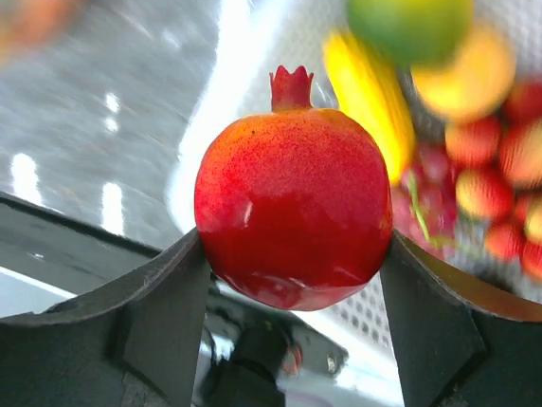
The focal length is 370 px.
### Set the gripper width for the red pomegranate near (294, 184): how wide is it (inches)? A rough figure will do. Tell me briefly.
Around 3 inches across.

